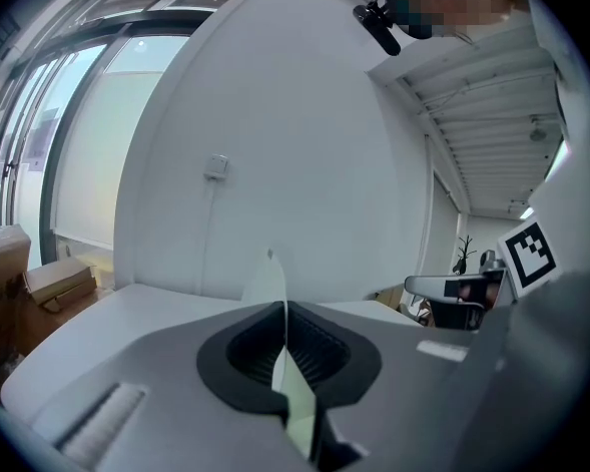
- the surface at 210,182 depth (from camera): 0.499 metres
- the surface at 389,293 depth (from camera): 1.082 metres
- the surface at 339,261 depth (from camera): 0.812 metres
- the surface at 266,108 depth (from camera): 0.533 metres
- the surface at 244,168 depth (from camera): 0.544 metres
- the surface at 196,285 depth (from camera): 0.524 metres
